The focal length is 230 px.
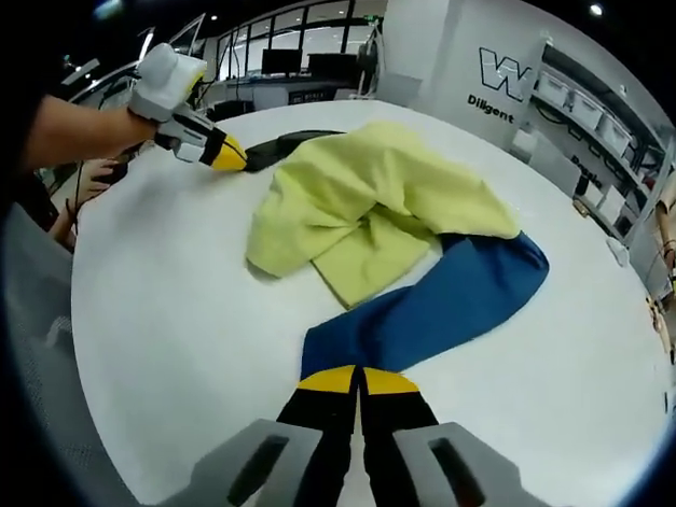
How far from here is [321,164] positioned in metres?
0.180

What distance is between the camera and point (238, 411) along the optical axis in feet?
0.307

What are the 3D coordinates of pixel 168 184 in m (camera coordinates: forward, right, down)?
(0.252, -0.245, -0.103)

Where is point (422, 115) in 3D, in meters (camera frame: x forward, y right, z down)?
(0.774, 0.339, -0.579)

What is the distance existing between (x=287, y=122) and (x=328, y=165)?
1.276ft

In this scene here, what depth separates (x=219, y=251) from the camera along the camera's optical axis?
0.172 metres

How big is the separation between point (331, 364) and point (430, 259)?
0.408 ft

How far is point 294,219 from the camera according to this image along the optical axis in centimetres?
16.3

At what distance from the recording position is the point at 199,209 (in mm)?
212

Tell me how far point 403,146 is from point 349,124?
0.371 meters

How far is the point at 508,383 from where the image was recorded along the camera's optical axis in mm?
110

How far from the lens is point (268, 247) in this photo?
0.513ft

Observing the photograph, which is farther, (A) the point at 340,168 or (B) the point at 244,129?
(B) the point at 244,129

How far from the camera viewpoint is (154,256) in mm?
161

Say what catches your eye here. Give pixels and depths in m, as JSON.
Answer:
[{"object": "blue sleeve", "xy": [444, 301], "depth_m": 0.144}, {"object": "dark grey sleeve", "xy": [287, 142], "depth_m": 0.296}]

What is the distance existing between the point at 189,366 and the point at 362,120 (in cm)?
62.2

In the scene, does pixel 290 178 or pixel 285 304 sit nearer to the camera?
pixel 285 304

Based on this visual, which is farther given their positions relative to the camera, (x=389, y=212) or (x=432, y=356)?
(x=389, y=212)
